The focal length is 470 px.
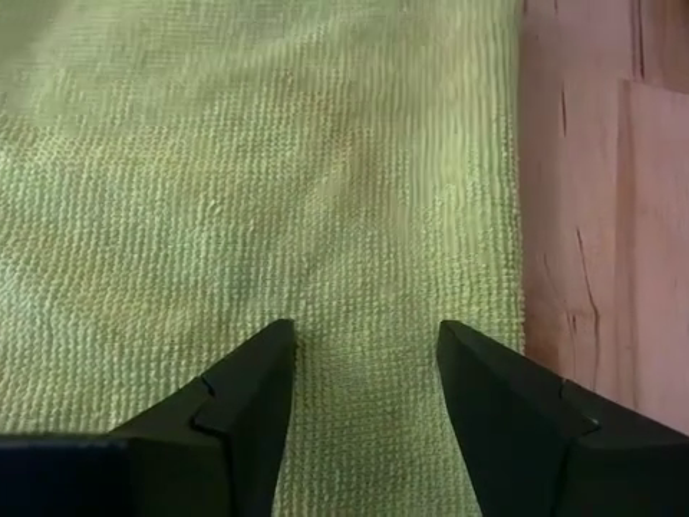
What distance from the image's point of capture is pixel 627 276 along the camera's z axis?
0.410ft

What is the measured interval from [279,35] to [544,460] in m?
0.125

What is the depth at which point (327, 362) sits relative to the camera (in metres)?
0.108

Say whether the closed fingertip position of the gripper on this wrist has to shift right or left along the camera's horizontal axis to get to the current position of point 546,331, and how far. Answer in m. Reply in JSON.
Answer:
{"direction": "right", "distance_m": 0.044}

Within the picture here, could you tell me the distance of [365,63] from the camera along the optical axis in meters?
0.135

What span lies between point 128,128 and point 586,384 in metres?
0.134

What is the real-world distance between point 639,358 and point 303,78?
0.116 meters

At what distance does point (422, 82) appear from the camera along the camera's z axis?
0.441ft

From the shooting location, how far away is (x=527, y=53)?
0.144 meters

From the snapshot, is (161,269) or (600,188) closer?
(161,269)

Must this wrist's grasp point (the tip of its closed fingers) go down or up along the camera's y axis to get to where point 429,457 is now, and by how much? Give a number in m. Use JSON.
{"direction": "down", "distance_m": 0.025}

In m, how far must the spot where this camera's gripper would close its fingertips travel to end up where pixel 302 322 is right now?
0.018

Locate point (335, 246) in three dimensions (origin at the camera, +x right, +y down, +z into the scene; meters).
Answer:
(-0.002, -0.003, 0.117)

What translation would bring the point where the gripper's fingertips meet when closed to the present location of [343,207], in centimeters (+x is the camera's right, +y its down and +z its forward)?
(-0.7, -3.3, 1.1)

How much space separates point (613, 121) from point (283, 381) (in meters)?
0.123

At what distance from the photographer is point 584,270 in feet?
0.408

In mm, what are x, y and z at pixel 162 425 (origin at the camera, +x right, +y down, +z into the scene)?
(-23, 21, 58)

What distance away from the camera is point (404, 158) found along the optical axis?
0.419ft

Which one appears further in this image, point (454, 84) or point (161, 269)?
point (454, 84)

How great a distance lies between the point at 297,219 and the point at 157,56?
0.063 meters

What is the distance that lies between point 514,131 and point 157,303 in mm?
103

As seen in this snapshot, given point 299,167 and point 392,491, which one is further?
point 299,167

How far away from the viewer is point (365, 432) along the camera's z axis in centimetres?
10.5

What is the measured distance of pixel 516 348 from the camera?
11.0cm

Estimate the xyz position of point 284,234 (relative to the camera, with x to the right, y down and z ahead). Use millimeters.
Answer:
(-15, -6, 117)
